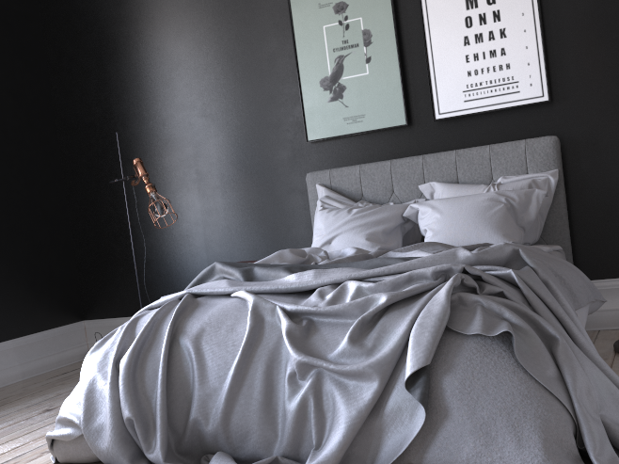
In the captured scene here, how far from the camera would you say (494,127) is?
568cm

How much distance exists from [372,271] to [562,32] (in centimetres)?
277

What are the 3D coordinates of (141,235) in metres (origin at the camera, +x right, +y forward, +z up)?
(-1.39, 6.90, -0.03)

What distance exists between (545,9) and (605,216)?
4.59 feet

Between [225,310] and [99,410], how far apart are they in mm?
685

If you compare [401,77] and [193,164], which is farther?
[193,164]

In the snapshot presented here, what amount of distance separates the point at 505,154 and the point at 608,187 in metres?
0.68

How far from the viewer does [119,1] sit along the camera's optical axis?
6808 mm

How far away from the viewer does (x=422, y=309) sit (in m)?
3.16

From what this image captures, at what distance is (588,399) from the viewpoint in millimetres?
2933

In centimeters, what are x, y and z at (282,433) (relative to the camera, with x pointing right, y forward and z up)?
(-11, 325, -79)

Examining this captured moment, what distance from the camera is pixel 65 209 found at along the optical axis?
23.5 feet

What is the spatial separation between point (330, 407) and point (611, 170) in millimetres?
3111

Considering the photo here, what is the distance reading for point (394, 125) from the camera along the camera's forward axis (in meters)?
5.91

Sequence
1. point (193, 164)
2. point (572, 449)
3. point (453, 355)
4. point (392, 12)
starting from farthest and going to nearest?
point (193, 164) > point (392, 12) > point (453, 355) > point (572, 449)

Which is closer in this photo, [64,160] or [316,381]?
[316,381]

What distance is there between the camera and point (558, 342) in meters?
3.05

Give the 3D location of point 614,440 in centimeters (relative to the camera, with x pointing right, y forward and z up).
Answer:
(109, 297, -74)

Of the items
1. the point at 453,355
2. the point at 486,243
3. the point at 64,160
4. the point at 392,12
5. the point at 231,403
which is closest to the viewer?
the point at 453,355

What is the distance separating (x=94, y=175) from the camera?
7039mm

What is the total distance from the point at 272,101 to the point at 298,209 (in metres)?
0.84

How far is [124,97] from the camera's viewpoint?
686cm

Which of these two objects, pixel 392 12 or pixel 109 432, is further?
pixel 392 12
